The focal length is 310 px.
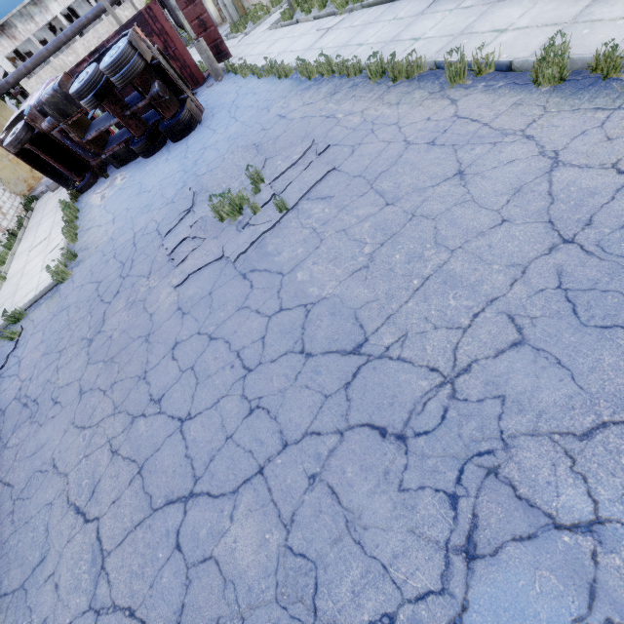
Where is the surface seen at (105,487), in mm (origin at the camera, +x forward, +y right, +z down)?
(3641, -2406, 2042)

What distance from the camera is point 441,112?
477 centimetres

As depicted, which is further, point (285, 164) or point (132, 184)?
point (132, 184)

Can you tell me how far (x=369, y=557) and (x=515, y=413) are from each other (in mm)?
1456

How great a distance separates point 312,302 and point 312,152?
3567 mm

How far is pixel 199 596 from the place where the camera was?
8.33 ft

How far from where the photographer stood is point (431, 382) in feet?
8.68

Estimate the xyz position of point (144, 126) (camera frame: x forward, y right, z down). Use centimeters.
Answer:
(1123, -602, -668)

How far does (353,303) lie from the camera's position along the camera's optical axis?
3.49 m

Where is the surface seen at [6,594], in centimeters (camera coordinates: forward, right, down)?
(343, -336, 310)

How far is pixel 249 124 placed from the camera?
28.1ft

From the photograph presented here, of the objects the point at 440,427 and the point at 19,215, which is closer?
the point at 440,427

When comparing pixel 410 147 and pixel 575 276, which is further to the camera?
pixel 410 147

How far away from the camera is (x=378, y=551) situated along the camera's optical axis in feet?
7.15

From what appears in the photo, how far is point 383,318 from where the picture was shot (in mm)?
3209

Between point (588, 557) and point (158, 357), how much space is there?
478 cm

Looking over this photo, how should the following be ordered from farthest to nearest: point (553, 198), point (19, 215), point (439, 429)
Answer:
point (19, 215) → point (553, 198) → point (439, 429)

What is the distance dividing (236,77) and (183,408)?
13.8 metres

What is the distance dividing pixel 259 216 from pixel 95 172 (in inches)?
484

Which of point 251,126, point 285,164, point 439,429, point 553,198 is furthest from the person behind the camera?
point 251,126

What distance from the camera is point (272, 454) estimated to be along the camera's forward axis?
2930mm

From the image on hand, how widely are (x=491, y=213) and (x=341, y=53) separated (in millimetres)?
7849

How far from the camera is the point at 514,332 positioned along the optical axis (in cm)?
257
